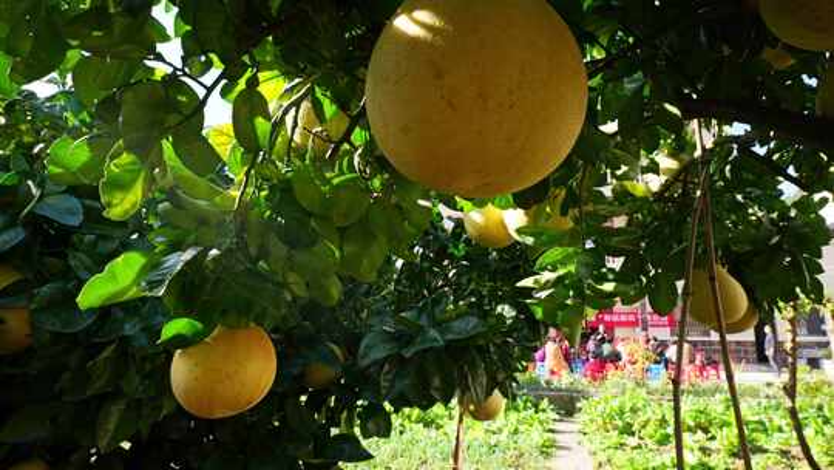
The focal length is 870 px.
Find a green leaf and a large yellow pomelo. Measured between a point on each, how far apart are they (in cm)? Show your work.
Green leaf: pixel (116, 280), depth ≈ 107.7 cm
Large yellow pomelo: pixel (224, 371), depth ≈ 116.2 cm
Difference across the image ≈ 17.2 cm
Depth difference = 116.2 − 107.7 = 8.5 cm
Distance = √(difference across the image² + depth difference²) = √(17.2² + 8.5²) = 19.2 cm
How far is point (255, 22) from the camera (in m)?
1.04
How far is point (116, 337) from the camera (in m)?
1.24
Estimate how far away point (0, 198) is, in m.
1.27
